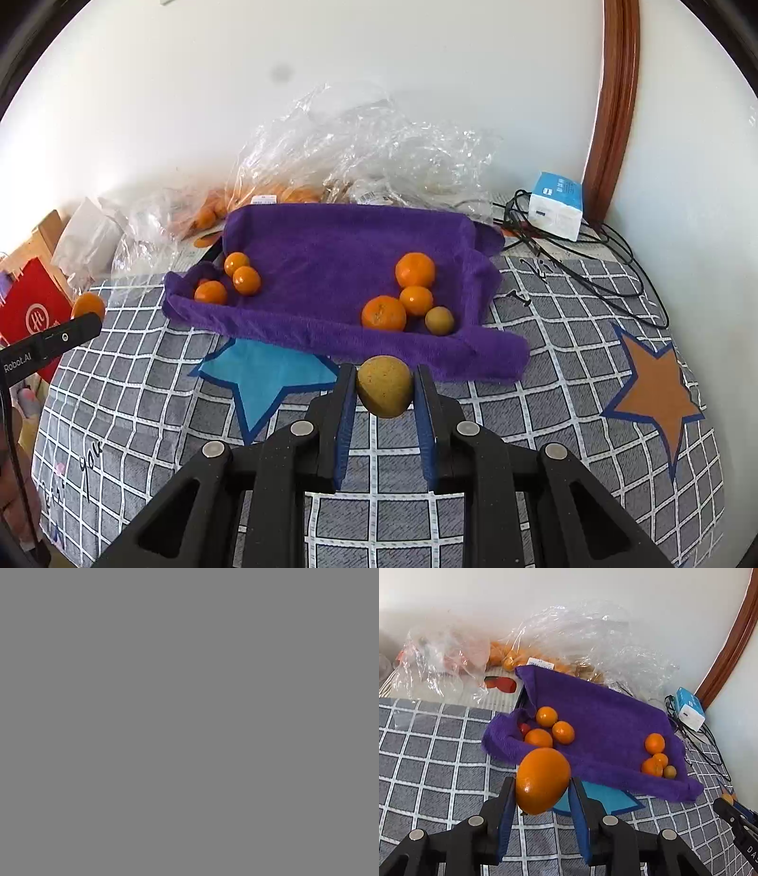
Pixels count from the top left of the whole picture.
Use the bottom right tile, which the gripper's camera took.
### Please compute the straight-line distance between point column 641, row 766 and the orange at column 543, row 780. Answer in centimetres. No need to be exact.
26

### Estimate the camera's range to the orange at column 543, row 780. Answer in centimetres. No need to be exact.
11

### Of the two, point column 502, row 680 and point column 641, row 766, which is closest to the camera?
point column 641, row 766

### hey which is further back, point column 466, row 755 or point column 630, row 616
point column 630, row 616

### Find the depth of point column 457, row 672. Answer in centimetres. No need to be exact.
29

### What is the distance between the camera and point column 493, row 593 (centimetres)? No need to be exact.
37

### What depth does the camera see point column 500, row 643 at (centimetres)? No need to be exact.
41

